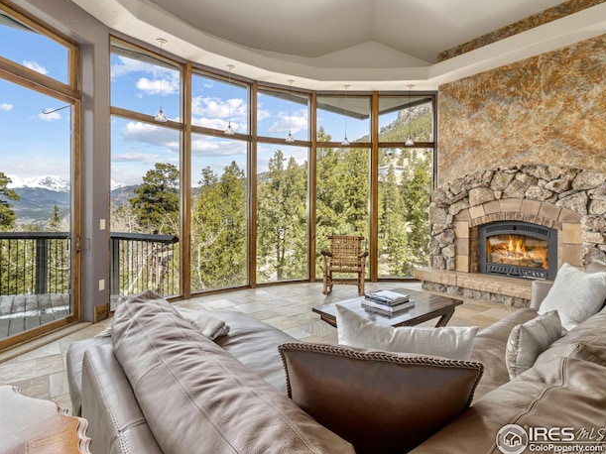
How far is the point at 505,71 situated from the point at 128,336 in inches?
214

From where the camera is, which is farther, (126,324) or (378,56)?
(378,56)

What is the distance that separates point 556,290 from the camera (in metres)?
2.32

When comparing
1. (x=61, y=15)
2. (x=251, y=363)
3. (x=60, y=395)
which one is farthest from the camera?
(x=61, y=15)

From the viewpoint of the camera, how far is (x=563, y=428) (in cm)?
69

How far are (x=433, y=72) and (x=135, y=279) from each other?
5.00 meters

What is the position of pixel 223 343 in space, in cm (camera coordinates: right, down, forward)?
(-40, 59, 181)

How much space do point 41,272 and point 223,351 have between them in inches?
122

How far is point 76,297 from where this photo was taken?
12.0ft

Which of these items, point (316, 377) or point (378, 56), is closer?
point (316, 377)

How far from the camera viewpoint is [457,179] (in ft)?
17.6

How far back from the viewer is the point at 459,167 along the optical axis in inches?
211

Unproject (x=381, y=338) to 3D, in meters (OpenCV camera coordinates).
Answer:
(0.28, 0.39, 1.25)

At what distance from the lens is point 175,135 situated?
14.9ft

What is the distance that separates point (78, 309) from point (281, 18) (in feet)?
13.6

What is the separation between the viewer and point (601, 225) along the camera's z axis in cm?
402

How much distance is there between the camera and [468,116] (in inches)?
204

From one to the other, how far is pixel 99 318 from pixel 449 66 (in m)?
5.47

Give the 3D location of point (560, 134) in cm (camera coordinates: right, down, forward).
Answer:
(311, -112, 430)

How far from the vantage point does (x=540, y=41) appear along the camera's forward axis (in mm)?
4113

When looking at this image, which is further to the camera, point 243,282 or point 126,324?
point 243,282

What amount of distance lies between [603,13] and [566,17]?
324 mm

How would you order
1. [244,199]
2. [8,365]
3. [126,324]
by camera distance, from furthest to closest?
[244,199], [8,365], [126,324]
